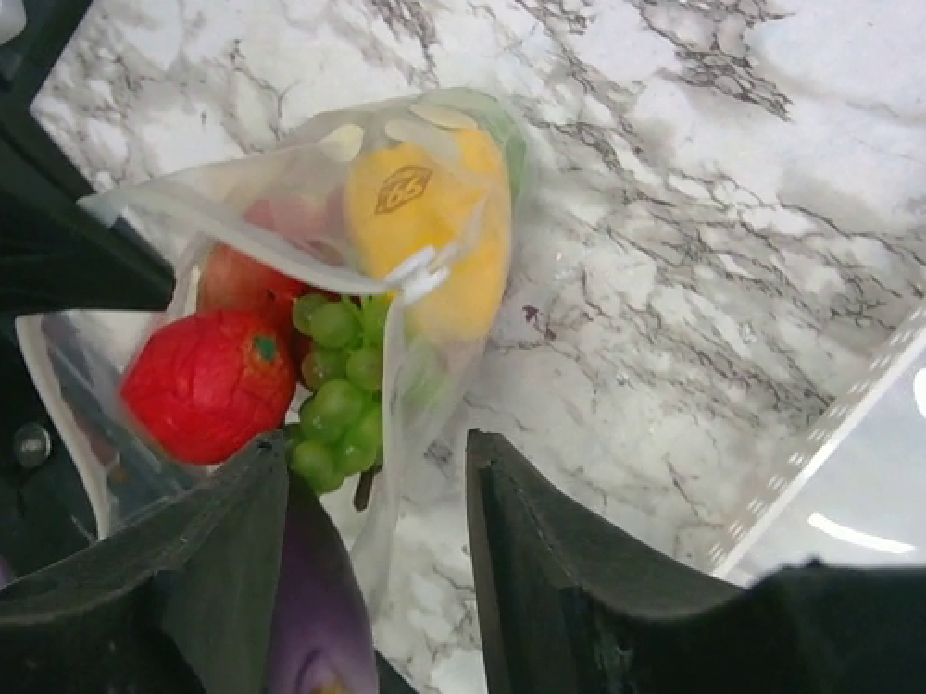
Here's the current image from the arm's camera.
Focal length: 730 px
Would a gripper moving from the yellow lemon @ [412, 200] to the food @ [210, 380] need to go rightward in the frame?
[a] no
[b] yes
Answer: a
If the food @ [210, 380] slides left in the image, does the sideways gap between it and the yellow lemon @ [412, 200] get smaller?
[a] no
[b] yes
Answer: a
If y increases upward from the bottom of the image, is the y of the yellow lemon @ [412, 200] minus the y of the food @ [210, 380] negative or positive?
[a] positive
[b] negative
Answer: a
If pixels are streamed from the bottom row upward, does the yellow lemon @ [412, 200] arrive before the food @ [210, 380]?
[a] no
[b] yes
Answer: a
